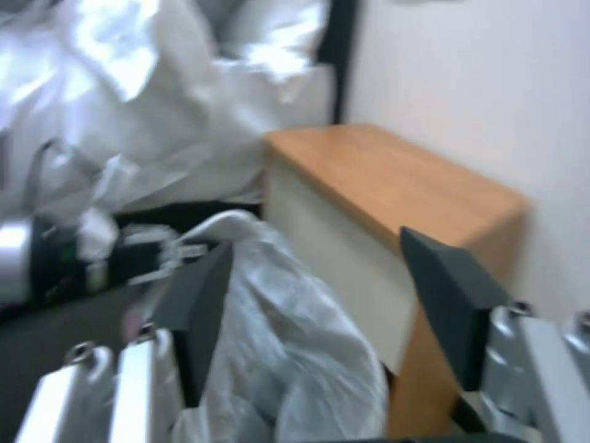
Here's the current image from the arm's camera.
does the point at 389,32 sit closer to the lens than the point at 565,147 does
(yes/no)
No.
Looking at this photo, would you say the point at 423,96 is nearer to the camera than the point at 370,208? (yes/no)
No.
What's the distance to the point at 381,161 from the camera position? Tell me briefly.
Estimated at 556 millimeters.
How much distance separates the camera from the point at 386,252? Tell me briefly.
408 millimeters or so.
